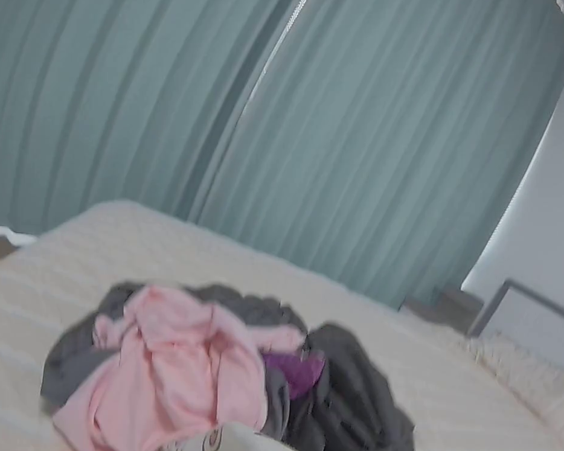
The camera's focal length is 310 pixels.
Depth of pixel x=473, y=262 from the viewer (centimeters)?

188.1 cm

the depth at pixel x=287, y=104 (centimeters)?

142.4 cm

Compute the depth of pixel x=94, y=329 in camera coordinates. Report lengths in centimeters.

28.3 cm

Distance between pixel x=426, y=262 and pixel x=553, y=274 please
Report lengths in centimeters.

74.4 cm

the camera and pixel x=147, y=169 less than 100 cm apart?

no

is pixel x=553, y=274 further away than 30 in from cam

yes

